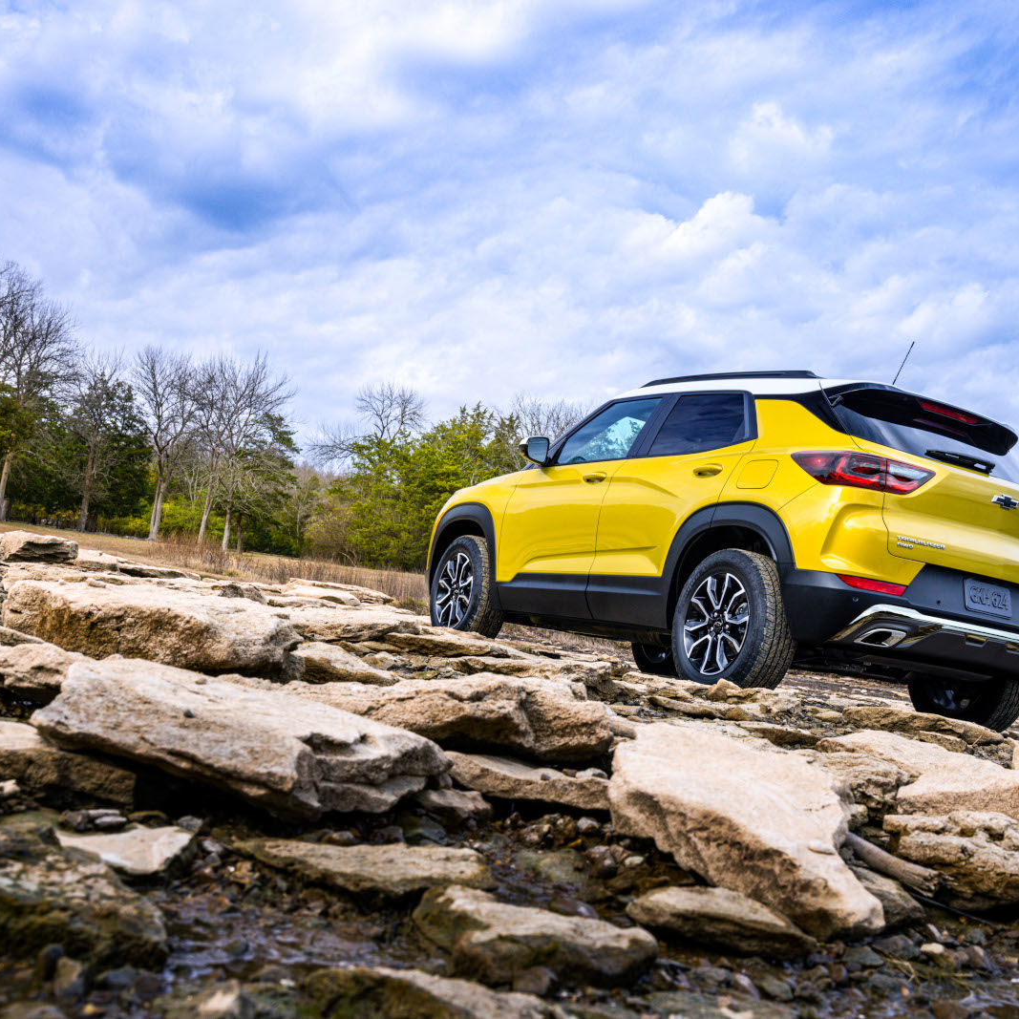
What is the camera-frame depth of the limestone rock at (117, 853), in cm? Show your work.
Opposite edges: (57, 838), (193, 838)
True size parallel to the image plane: about 29.6 cm
Size in the image = 193 - 57 = 136 px
Focal length: about 910 px
Depth = focal length * true size / size in the image = 910 * 29.6 / 136 = 198.1 cm
